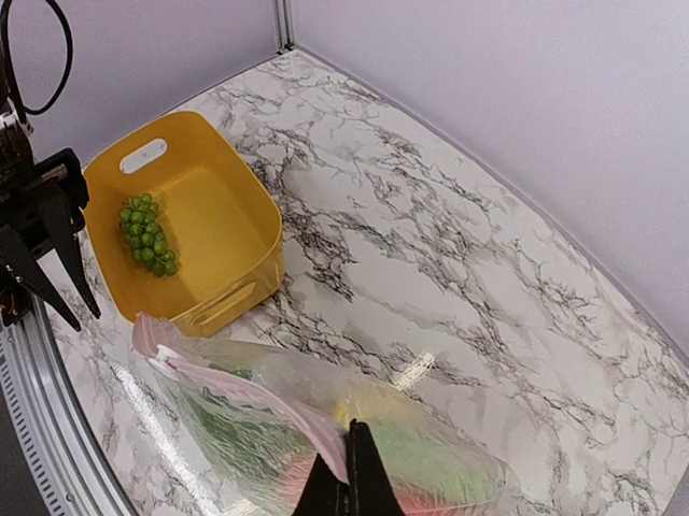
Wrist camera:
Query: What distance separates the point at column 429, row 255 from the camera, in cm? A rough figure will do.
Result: The depth is 50 cm.
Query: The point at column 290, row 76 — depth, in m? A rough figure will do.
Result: Somewhere near 0.71 m.
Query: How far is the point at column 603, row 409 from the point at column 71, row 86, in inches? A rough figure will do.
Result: Estimated: 41 in.
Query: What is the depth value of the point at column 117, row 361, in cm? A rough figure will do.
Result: I'd estimate 42 cm.
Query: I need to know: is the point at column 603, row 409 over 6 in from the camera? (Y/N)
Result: Y
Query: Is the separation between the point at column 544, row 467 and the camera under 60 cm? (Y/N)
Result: Y
